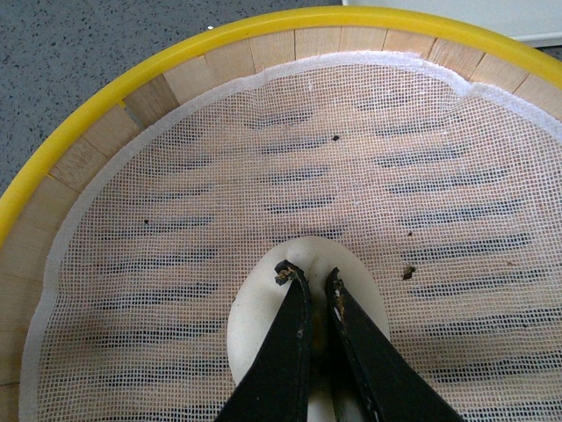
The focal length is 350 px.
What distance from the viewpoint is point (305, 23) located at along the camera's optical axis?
4.92 inches

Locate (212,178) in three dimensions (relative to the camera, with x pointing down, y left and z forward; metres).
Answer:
(-0.015, 0.028, 0.143)

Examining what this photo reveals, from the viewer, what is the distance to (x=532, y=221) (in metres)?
0.128

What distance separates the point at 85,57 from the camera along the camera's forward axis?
0.693ft

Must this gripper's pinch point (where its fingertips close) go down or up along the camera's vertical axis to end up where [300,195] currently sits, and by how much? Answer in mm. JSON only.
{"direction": "up", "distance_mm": 30}

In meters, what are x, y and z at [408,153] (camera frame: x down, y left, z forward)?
(-0.025, -0.052, 0.142)

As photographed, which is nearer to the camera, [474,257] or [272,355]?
[272,355]

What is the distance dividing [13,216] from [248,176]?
8.0 cm

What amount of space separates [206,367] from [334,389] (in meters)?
0.059

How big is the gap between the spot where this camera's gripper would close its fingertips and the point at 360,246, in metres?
0.038

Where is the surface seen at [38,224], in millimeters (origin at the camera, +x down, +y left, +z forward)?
(3, 81, 115)

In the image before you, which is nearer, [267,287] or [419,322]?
[267,287]

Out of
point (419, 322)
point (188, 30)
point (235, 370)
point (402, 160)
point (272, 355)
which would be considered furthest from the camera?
point (188, 30)

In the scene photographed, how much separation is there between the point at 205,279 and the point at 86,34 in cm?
18.9

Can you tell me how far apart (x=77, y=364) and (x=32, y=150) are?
0.131 metres

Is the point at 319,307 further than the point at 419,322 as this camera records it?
No

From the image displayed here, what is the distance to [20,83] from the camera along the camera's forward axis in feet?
0.685

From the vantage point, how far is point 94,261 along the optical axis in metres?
0.130

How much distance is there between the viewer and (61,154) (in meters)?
0.115

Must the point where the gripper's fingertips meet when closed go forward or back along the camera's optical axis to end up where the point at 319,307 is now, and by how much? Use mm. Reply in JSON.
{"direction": "back", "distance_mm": 20}

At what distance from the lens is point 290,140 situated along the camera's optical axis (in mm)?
147

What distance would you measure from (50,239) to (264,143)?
87mm

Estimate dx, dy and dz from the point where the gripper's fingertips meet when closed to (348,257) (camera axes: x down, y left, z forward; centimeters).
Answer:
(-0.9, -1.1, 0.1)

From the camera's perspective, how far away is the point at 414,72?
0.445 feet

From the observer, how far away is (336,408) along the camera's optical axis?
0.248 ft

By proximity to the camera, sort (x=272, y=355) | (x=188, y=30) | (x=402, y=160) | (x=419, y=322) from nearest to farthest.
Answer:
(x=272, y=355) → (x=419, y=322) → (x=402, y=160) → (x=188, y=30)
